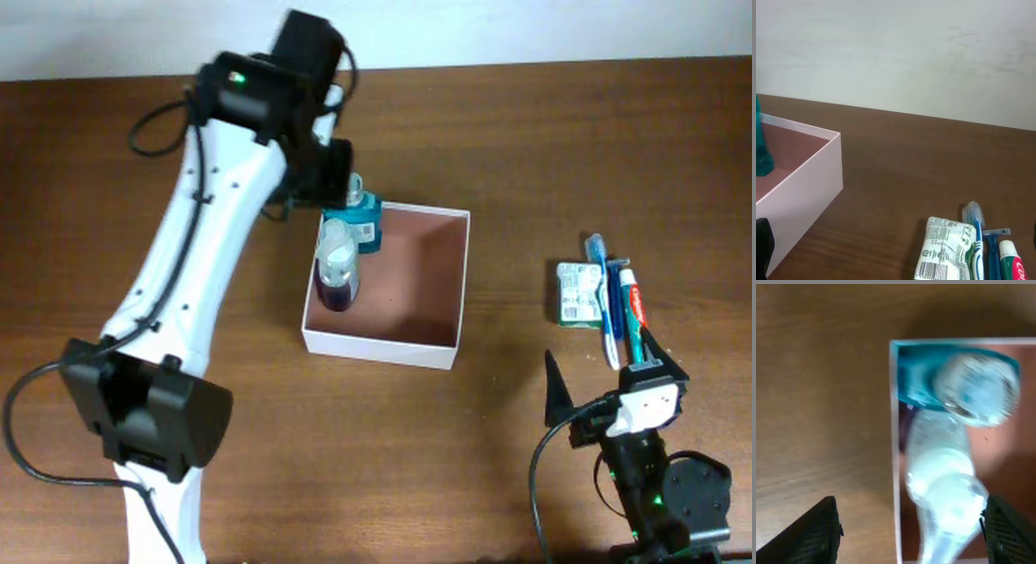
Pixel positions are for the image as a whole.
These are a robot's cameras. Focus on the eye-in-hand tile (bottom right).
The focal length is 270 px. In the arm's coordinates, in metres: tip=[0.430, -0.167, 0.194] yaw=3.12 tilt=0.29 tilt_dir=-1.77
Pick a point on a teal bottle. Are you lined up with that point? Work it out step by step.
Teal bottle: at (921, 371)
Where the gripper would land: (902, 413)
Gap right in the picture ≈ 0.009 m
Gap up in the picture ≈ 0.047 m
Picture right, in the arm's axes = (cos(yaw), sin(yaw)) = (cos(3.12), sin(3.12)) = (-1.000, 0.022)
Picture up, in the arm's axes = (-sin(yaw), cos(yaw)) = (-0.022, -1.000)
Move = gap right * picture right + gap up * picture up = 0.009 * (-1.000, 0.022) + 0.047 * (-0.022, -1.000) = (-0.010, -0.047) m
Target = tip + move = (0.430, -0.167) + (-0.010, -0.047) = (0.420, -0.214) m
Length of the move = sqrt((-0.010)^2 + (-0.047)^2) = 0.048 m
Lined up (within 0.02 m)? 0.048 >= 0.02, so no
